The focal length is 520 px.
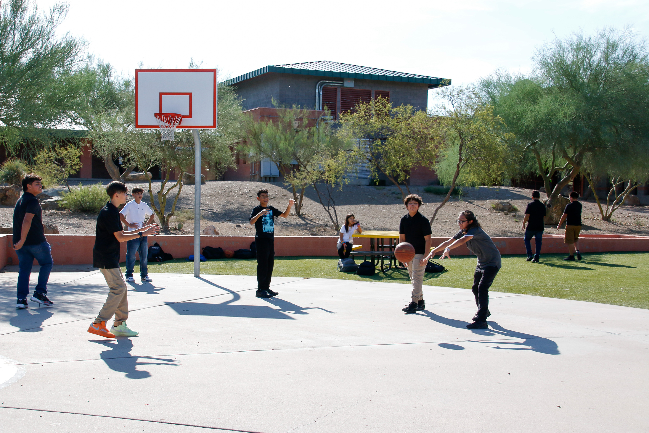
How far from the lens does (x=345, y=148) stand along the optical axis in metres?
23.2

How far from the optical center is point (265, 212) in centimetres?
812

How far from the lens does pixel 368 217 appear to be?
23.0m

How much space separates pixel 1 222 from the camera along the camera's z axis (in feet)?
55.9

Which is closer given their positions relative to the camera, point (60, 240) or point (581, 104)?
point (60, 240)

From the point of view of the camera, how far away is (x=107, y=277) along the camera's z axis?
5570 mm

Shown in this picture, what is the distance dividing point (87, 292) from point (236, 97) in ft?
84.0

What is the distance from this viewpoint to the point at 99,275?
10359mm

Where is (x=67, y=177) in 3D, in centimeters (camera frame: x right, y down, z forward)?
(-1282, -194, 2570)

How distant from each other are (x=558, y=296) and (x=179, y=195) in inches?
790

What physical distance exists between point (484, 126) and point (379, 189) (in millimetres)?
13727

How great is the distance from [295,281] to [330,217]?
1157 cm

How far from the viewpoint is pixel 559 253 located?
14805 millimetres

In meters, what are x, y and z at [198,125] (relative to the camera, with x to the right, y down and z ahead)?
(-2.55, -1.84, 10.41)

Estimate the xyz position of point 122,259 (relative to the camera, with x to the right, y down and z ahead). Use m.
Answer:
(-4.87, 1.02, 12.43)

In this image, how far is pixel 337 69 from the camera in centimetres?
3447

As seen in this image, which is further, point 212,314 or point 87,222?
point 87,222

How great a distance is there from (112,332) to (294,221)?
17.0m

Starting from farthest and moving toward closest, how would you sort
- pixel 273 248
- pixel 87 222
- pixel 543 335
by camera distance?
pixel 87 222
pixel 273 248
pixel 543 335

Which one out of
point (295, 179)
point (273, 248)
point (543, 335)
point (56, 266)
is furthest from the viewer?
point (295, 179)

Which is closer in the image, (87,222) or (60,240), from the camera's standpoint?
(60,240)

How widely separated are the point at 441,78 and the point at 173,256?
26.5 metres

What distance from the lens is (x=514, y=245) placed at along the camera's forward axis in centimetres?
1474
